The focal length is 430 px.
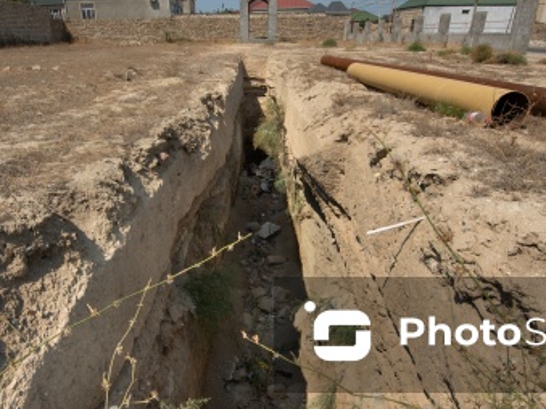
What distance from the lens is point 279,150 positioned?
29.3 feet

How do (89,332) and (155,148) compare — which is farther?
(155,148)

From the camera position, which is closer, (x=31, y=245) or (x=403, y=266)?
(x=31, y=245)

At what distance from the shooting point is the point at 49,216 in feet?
8.37

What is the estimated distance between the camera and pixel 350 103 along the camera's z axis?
6.06 metres

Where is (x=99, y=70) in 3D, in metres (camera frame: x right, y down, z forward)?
(-3.78, -2.90, 9.05)

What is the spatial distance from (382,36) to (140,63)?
16.6 m

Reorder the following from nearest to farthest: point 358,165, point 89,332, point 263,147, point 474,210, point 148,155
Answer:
point 89,332, point 474,210, point 148,155, point 358,165, point 263,147

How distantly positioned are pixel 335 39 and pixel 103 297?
21442mm

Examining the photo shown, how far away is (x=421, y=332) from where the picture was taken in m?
3.05

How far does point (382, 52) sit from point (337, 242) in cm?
1158

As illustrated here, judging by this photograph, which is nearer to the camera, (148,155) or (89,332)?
(89,332)

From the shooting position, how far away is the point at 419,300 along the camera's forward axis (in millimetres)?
3102

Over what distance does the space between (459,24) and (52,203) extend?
35.8 m

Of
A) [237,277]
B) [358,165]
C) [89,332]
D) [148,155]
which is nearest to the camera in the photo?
[89,332]

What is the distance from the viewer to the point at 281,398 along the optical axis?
14.7 ft

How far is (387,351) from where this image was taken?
3.48m

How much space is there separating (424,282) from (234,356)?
257 cm

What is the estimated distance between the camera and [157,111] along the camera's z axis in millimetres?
5212

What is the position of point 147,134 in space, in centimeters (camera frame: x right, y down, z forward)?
(-128, -70, 424)

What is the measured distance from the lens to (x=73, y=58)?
39.7ft

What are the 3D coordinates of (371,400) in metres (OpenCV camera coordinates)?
(0.76, 1.55, 3.44)

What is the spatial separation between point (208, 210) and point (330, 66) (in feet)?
19.6
